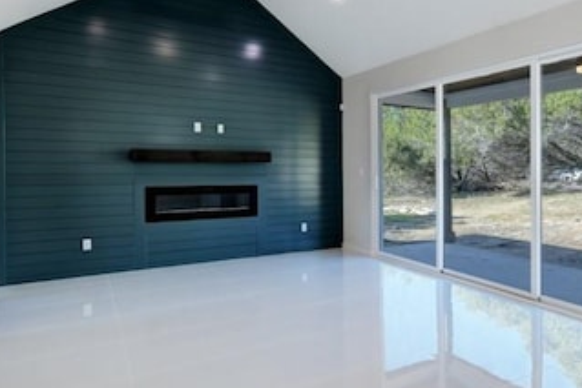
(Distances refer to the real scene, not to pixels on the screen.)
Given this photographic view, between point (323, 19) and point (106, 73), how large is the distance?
9.22ft

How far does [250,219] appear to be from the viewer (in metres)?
6.58

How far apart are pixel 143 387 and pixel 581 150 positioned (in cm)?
399

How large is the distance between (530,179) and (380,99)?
262cm

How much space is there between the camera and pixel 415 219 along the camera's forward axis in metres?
6.13

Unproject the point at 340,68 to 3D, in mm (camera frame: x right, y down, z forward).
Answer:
(772, -1936, 6864)

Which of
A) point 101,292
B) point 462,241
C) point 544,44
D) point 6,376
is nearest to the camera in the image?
point 6,376

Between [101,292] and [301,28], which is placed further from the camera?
[301,28]

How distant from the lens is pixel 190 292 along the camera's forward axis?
4.91 metres

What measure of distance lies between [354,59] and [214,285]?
11.9 ft

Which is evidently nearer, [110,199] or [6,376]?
[6,376]

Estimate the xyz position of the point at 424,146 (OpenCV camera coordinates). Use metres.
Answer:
(1.72, -0.63, 5.78)

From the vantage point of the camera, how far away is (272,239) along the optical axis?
22.2 ft

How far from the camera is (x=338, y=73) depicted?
7051 mm

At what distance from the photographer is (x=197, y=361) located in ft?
10.5

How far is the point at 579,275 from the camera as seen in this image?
462cm

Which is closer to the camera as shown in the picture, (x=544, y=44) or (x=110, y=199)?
(x=544, y=44)

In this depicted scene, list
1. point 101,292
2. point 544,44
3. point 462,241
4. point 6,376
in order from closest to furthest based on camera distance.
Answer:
point 6,376, point 544,44, point 101,292, point 462,241

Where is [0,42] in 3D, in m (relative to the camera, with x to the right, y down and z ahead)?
(-3.13, -1.67, 5.08)

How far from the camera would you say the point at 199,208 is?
6248mm

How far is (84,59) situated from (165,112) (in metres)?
1.08

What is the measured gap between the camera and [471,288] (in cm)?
482

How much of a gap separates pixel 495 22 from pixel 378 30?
1.52 meters
